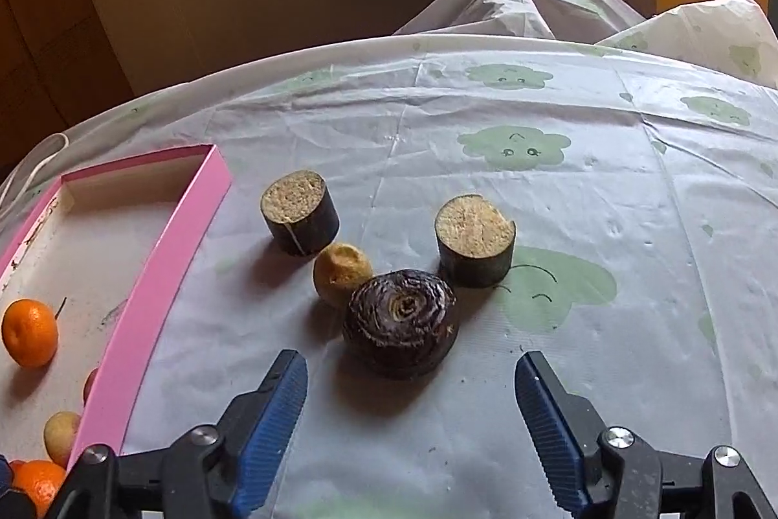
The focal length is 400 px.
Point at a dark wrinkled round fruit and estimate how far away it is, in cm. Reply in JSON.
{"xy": [400, 321], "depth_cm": 13.9}
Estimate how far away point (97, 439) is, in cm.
11.3
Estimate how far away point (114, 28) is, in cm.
108.3
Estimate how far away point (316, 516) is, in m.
0.113
